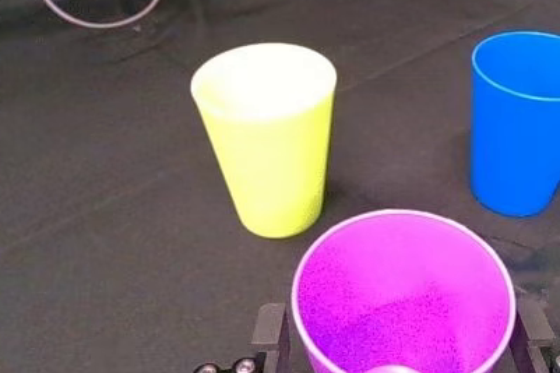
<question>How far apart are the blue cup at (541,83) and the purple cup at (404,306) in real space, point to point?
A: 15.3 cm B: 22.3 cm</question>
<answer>A</answer>
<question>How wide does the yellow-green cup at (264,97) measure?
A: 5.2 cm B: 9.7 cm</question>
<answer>A</answer>
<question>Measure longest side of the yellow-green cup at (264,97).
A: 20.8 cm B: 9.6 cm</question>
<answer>B</answer>
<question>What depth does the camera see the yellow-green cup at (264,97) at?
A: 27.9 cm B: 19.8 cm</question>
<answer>A</answer>
